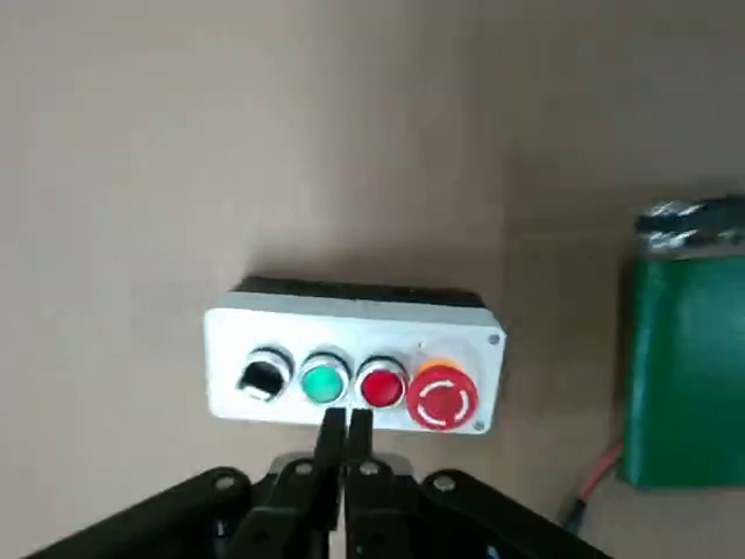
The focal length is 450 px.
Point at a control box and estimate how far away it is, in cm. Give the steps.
Location: (298, 348)
Edges: (206, 345), (501, 365)
Span in the image = √((501 - 206)² + (365 - 345)²) = 296 px
Real span ≈ 17.0 cm
Depth = focal length × real span / span in the image = 450 × 17.0 / 296 = 25.8 cm
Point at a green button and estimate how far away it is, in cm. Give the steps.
Location: (321, 383)
Edges: (305, 391), (340, 377)
Span in the image = √((340 - 305)² + (391 - 377)²) = 38 px
Real span ≈ 2.1 cm
Depth = focal length × real span / span in the image = 450 × 2.1 / 38 = 24.9 cm
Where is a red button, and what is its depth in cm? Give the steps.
Location: (381, 389)
Edges: (360, 388), (403, 388)
Span in the image = 403 - 360 = 43 px
Real span ≈ 2.4 cm
Depth = focal length × real span / span in the image = 450 × 2.4 / 43 = 25.1 cm
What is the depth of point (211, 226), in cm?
30.4
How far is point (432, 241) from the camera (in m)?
0.307
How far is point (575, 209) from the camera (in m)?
0.300
